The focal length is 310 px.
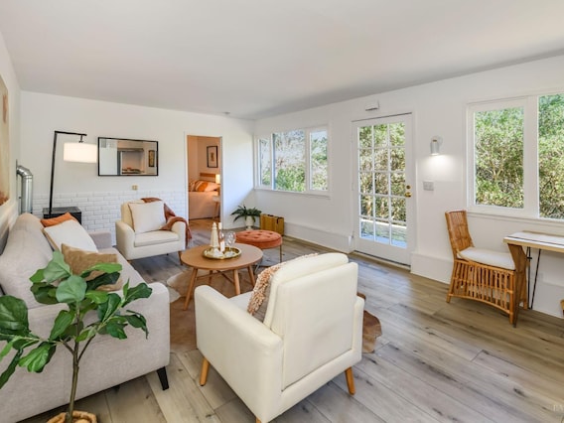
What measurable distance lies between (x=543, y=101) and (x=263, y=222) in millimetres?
4494

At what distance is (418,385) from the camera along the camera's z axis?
1.92 metres

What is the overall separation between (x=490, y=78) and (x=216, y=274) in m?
3.61

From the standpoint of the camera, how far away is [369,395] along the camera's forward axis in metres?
1.83

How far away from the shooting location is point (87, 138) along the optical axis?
4689 millimetres

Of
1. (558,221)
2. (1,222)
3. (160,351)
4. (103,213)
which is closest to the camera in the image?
(160,351)

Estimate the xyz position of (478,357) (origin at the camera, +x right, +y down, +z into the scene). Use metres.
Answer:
(1.35, 1.01, 2.23)

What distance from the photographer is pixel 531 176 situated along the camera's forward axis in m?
3.08

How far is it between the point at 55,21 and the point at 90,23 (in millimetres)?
250

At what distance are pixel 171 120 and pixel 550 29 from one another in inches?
197

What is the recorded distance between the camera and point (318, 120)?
5242mm

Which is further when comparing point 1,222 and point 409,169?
point 409,169

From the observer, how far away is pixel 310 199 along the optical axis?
554 centimetres

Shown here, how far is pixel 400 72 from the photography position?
135 inches

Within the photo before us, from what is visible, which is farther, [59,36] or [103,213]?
[103,213]

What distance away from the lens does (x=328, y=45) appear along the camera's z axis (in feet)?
8.79

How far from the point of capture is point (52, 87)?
3.98 metres

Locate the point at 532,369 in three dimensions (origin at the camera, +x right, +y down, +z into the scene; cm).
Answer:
(162, 103, 211)

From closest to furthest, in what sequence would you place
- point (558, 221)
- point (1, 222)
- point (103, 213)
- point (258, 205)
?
point (1, 222)
point (558, 221)
point (103, 213)
point (258, 205)

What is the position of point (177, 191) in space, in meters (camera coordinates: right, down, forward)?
(-1.91, -0.37, 5.67)

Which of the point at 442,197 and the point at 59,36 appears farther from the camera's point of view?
the point at 442,197

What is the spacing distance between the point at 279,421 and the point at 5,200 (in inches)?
95.1

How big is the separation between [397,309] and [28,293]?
2.78 metres
